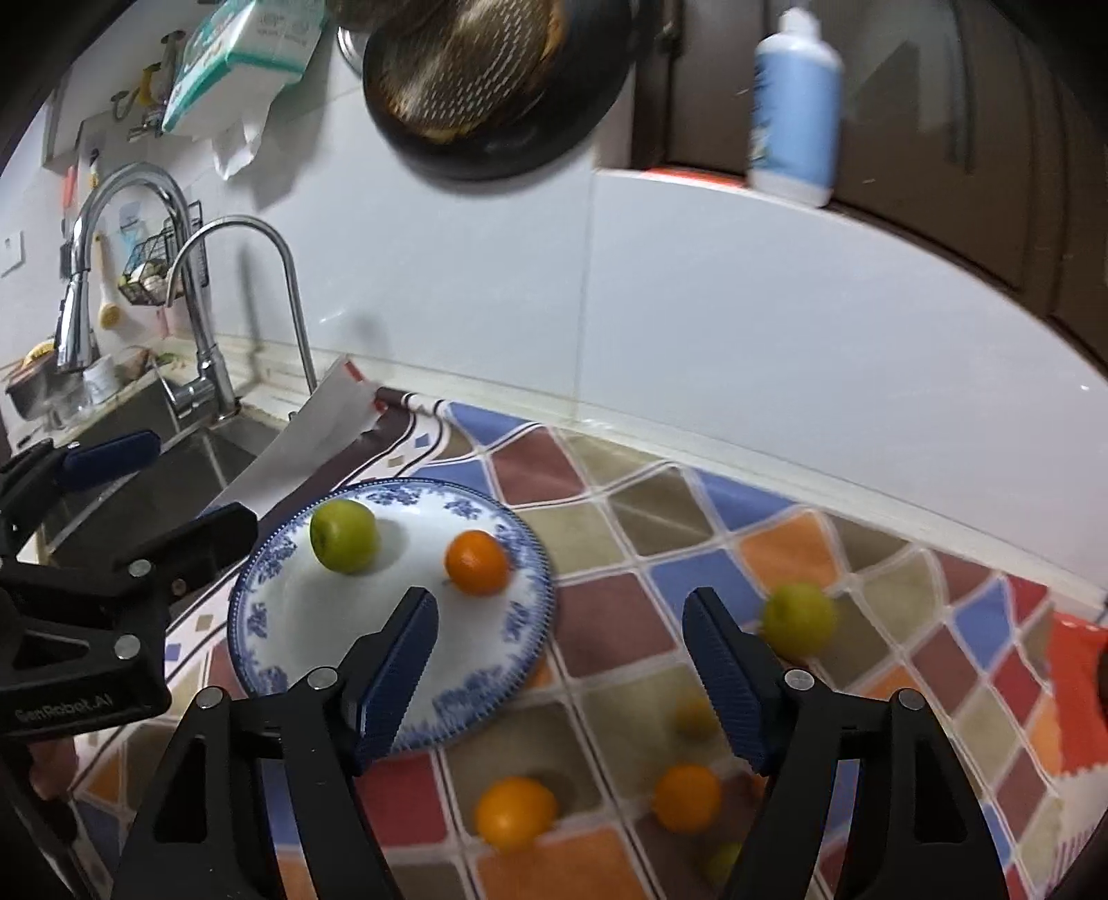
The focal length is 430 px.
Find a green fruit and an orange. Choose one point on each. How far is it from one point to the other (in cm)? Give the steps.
Green fruit: at (345, 535), depth ≈ 24.6 cm
Orange: at (476, 563), depth ≈ 24.4 cm
Difference across the image ≈ 8.9 cm
Depth difference = 24.6 − 24.4 = 0.2 cm
Total distance = √(difference across the image² + depth difference²) = √(8.9² + 0.2²) = 8.9 cm
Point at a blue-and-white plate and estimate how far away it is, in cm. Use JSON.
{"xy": [278, 624], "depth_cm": 21.9}
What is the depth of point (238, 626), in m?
0.20
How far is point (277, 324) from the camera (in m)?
0.46
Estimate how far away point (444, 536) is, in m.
0.29
